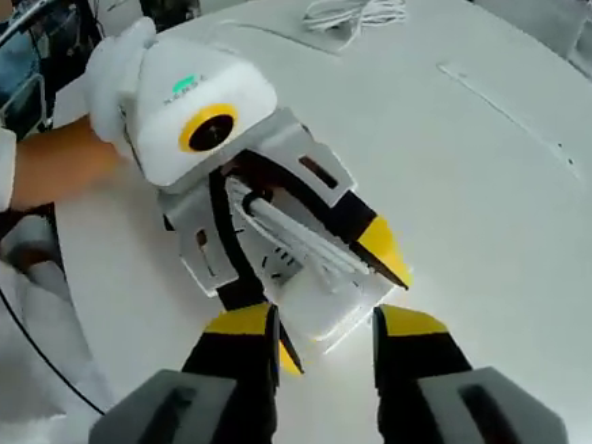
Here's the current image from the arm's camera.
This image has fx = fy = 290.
1. Find the depth of the spot at pixel column 258, row 251.
[1] 13.3 in
[2] 8.2 in
2
2. Compare the spot at pixel column 437, row 29 with the spot at pixel column 155, row 304: which one is closer to the camera?
[1] the spot at pixel column 155, row 304
[2] the spot at pixel column 437, row 29
1
3. How far from the spot at pixel column 561, row 177 is the spot at pixel column 143, row 14?
[1] 137.1 in
[2] 84.9 in
2
